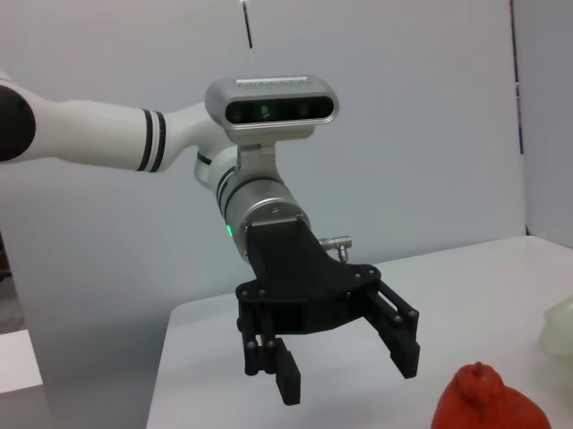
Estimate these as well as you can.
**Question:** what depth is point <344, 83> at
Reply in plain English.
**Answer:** From the viewpoint of this photo, point <344, 83> is 0.838 m away.

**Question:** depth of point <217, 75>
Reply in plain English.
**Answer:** Point <217, 75> appears at a camera distance of 0.818 m.

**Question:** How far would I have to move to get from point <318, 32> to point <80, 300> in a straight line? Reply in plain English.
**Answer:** distance from point <318, 32> to point <80, 300> is roughly 0.549 m

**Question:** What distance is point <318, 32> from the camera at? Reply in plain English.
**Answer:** The distance between the lens and point <318, 32> is 0.820 m.

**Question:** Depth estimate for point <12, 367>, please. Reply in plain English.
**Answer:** Point <12, 367> is at a depth of 0.973 m.

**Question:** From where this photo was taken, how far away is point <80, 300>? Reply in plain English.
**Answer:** Measured from the camera, point <80, 300> is 0.845 m away.

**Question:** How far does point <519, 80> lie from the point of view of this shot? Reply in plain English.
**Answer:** The camera is separated from point <519, 80> by 0.859 m.

